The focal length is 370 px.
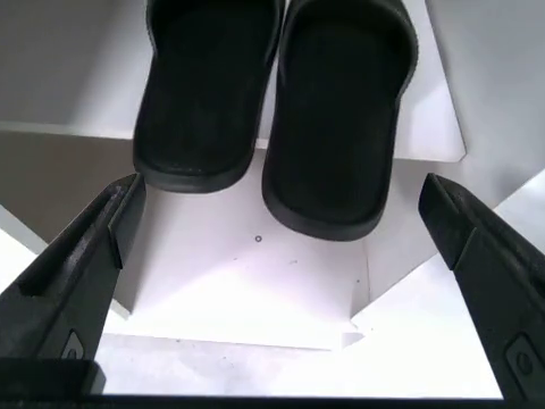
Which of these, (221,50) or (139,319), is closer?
(221,50)

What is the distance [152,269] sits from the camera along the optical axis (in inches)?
18.19

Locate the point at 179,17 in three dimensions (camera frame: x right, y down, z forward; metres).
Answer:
(-0.060, -0.120, 0.235)

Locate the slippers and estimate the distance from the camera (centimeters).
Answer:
[336, 114], 22.8 centimeters

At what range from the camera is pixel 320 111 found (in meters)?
0.23

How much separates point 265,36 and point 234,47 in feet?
0.07

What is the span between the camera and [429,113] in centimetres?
25.0

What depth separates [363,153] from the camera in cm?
22.3

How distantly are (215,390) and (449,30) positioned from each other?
52.4cm

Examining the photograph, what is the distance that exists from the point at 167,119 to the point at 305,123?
83 mm

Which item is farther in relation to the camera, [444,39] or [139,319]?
[139,319]

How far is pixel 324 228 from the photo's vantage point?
21.0cm

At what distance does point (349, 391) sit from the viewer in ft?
1.77

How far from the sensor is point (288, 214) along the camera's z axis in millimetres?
211

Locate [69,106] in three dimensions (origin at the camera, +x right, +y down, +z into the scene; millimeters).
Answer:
(-135, -66, 241)

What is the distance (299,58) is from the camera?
23.5cm

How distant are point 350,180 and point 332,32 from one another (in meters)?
0.10
